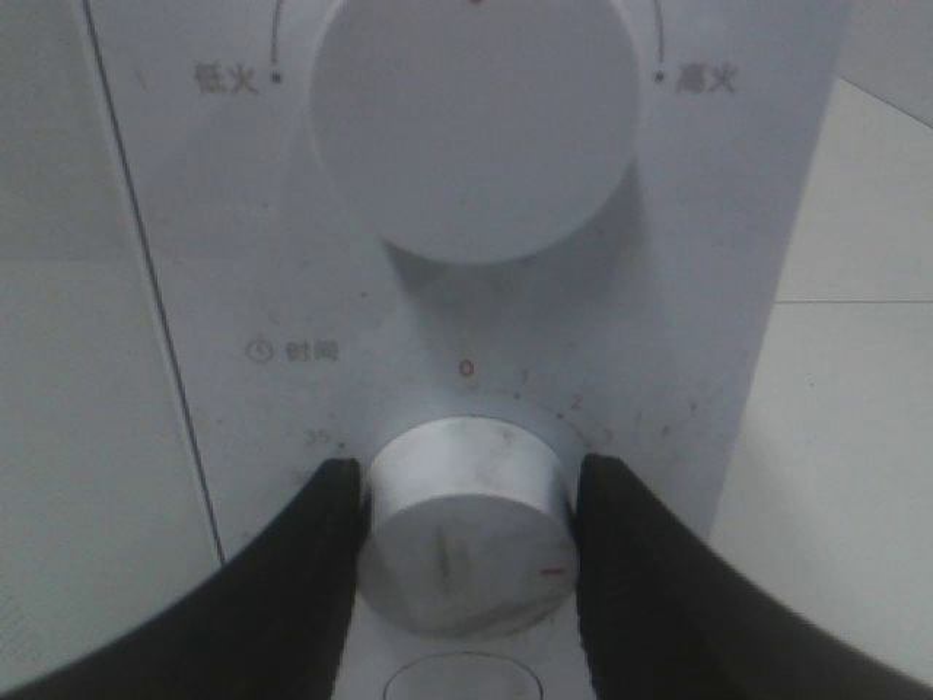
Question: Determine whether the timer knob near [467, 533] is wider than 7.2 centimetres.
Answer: No

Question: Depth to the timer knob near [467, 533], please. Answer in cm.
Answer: Close to 11.2 centimetres.

